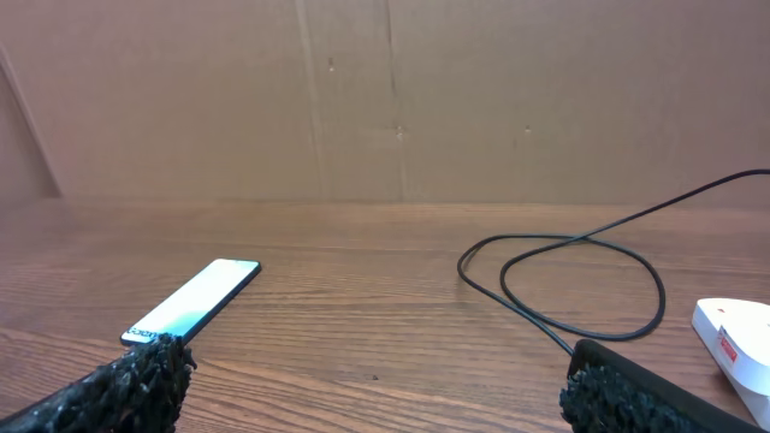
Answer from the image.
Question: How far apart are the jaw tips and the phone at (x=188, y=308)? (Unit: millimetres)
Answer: Something like 405 millimetres.

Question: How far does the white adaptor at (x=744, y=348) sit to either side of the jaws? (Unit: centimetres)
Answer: Estimate: 23.6 centimetres right.

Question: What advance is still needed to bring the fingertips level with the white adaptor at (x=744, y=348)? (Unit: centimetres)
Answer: That'd be 12.4 centimetres.

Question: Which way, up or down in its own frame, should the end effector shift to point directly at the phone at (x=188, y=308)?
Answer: It's down in the gripper's frame.

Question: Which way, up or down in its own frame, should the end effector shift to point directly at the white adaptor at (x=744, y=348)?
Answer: Move down.

